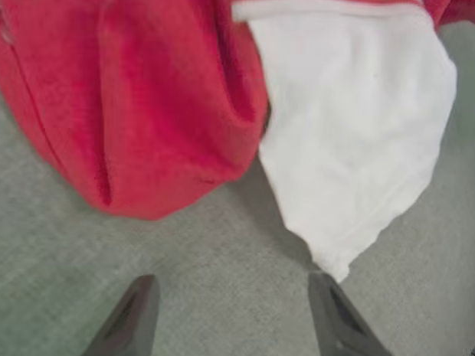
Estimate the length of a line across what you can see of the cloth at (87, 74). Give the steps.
Physical size: about 7.5 cm
Edge pixels: (9, 106), (229, 17)
Size in the image = sqrt((229 - 9)^2 + (106 - 17)^2) = 237 px
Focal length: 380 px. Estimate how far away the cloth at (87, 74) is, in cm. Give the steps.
Depth = focal length * physical size / size in the image = 380 * 7.5 / 237 = 12.0 cm
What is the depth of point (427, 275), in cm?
21.6
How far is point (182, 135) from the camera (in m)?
0.126
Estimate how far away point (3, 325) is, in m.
0.114
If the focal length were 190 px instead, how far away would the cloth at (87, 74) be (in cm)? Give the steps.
Depth = focal length * physical size / size in the image = 190 * 7.5 / 237 = 6.0 cm
